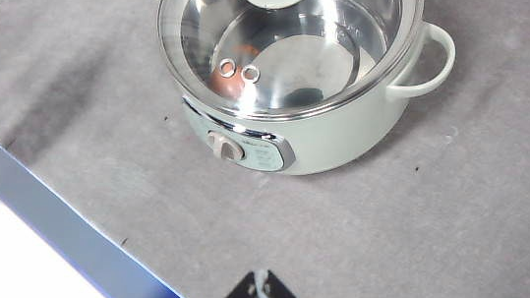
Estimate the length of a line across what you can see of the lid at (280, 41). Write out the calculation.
Physical span ≈ 22.5 cm
Edge pixels: (161, 41), (411, 41)
Span in pixels = 411 − 161 = 250 px
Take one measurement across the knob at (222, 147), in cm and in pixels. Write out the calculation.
Physical span ≈ 3.8 cm
Edge pixels: (207, 139), (242, 157)
Span in pixels = √((242 − 207)² + (157 − 139)²) = 39 px
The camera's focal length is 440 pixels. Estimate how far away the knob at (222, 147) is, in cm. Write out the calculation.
Distance = focal length × physical span / span in pixels = 440 × 3.8 / 39 = 42.9 cm
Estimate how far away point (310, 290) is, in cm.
44.6
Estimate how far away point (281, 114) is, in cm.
36.2
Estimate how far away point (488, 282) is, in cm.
41.9
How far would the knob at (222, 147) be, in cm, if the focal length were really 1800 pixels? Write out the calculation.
Distance = focal length × physical span / span in pixels = 1800 × 3.8 / 39 = 175.4 cm
